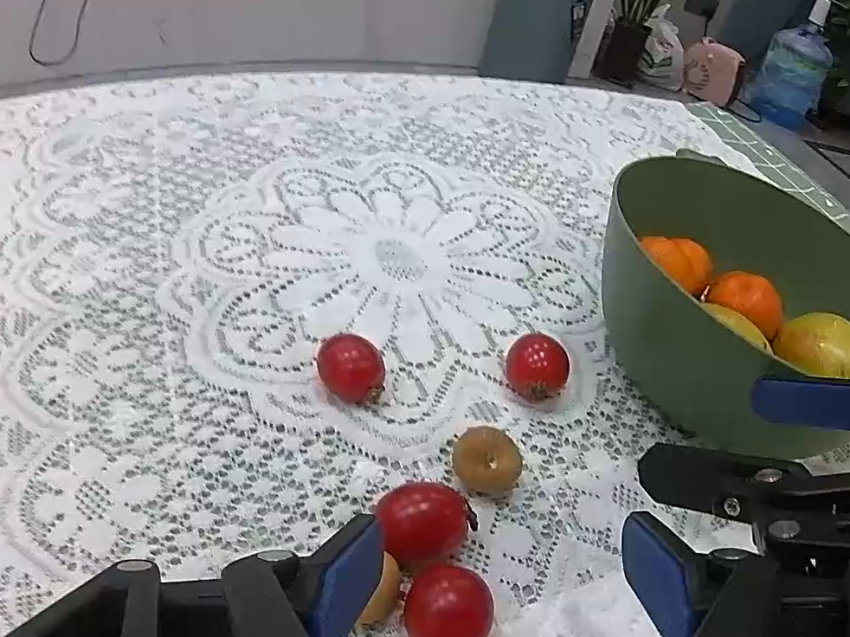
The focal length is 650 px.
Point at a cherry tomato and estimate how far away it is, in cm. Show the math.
Pixel: (447, 609)
Edge pixels: (405, 600), (491, 626)
Span in the image = √((491 − 405)² + (626 − 600)²) = 90 px
Physical span ≈ 2.9 cm
Distance = focal length × physical span / span in the image = 650 × 2.9 / 90 = 20.9 cm
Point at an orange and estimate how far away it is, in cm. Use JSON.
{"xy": [746, 292], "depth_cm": 32.5}
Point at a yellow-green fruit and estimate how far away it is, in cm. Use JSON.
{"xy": [823, 344], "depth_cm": 30.8}
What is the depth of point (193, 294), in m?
0.294
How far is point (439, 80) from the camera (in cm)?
56.8
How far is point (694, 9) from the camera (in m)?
2.181
